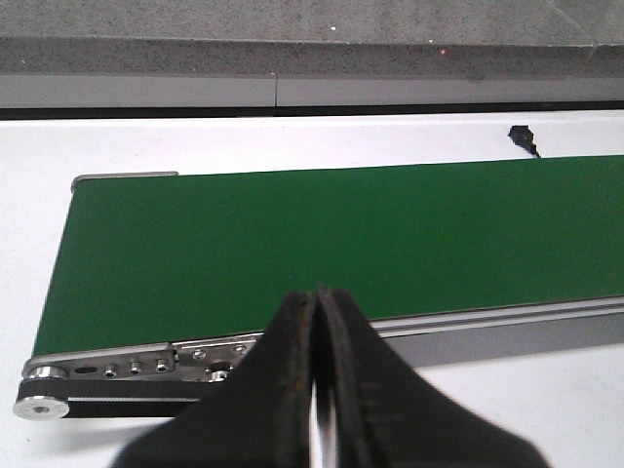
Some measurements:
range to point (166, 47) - 49.5 centimetres.
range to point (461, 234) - 36.8 centimetres.
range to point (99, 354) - 27.5 centimetres.
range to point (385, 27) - 55.2 centimetres.
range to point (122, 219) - 35.0 centimetres.
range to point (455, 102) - 61.7 centimetres.
